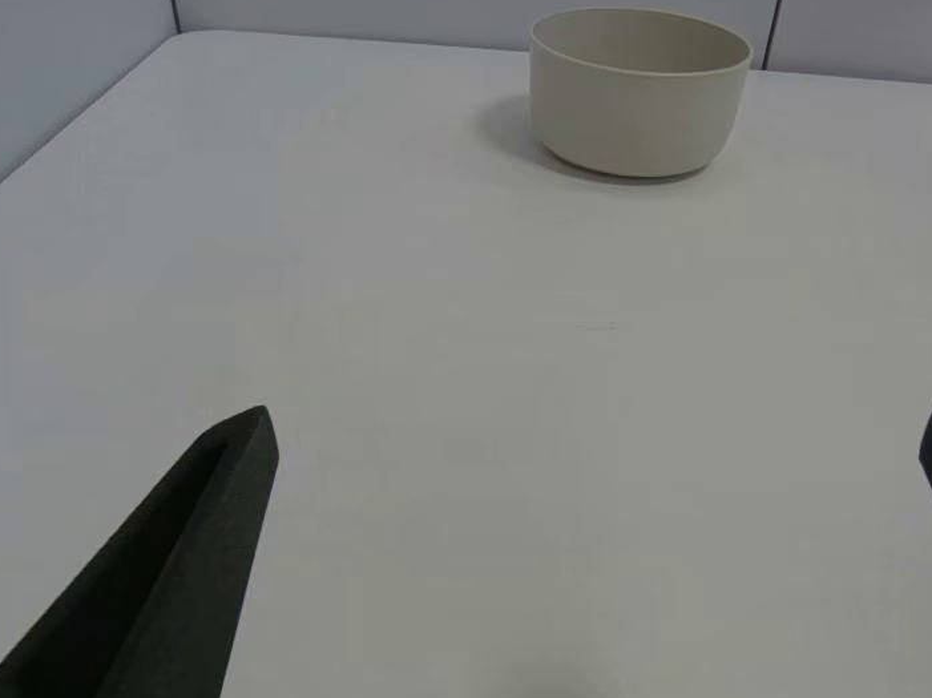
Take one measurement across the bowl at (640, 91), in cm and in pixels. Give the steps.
Actual span ≈ 10.2 cm
Opposite edges: (529, 87), (739, 98)
Span in pixels = √((739 - 529)² + (98 - 87)²) = 210 px
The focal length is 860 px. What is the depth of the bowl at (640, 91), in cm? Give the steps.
Depth = focal length × actual span / span in pixels = 860 × 10.2 / 210 = 41.8 cm
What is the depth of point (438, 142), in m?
0.46
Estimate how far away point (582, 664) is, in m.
0.21
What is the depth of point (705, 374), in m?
0.31
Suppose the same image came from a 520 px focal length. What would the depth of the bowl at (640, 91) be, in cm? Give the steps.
Depth = focal length × actual span / span in pixels = 520 × 10.2 / 210 = 25.3 cm
